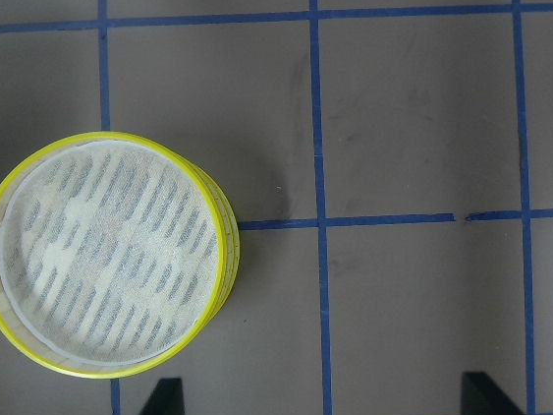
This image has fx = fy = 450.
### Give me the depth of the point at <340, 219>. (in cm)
approximately 51.9 cm

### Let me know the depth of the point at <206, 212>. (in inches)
approximately 17.1 in

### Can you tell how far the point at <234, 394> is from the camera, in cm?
approximately 52.1 cm

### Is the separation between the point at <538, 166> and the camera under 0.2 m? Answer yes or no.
no

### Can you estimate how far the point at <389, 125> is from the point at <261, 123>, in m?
approximately 0.146 m

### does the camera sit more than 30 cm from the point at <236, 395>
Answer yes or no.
yes

